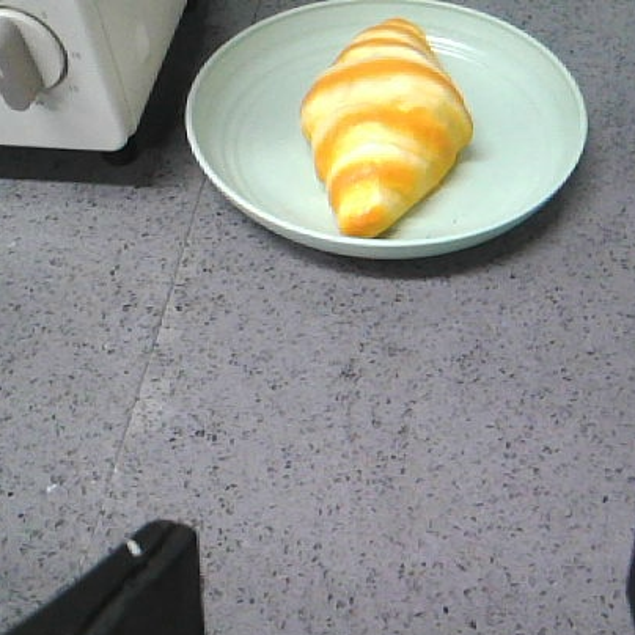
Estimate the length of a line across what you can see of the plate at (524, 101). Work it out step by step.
Physical span ≈ 19.3 cm
Edges: (187, 129), (585, 129)
Span in pixels = 585 - 187 = 398 px
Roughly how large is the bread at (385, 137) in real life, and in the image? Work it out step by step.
Physical span ≈ 8.0 cm
Edges: (338, 59), (422, 197)
Span in pixels = sqrt((422 - 338)^2 + (197 - 59)^2) = 162 px
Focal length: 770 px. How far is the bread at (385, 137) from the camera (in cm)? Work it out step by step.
Depth = focal length * physical span / span in pixels = 770 * 8.0 / 162 = 38.0 cm
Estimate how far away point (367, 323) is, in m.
0.341
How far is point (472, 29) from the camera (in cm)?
43.7
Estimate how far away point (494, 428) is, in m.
0.310
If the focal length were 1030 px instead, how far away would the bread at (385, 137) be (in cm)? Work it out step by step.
Depth = focal length * physical span / span in pixels = 1030 * 8.0 / 162 = 50.9 cm
